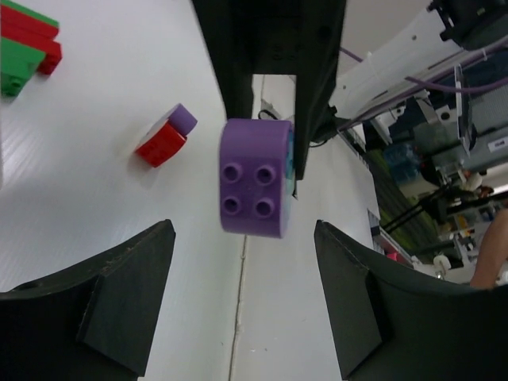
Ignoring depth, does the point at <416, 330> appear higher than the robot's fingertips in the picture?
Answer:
No.
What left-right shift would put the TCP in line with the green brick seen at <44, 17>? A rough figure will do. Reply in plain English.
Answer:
That's 212 millimetres to the left.
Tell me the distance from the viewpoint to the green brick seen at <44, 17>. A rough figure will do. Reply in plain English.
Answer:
It's 321 millimetres away.
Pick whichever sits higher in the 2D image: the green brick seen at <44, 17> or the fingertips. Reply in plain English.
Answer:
In the 2D image, the green brick seen at <44, 17> appears higher than the fingertips.
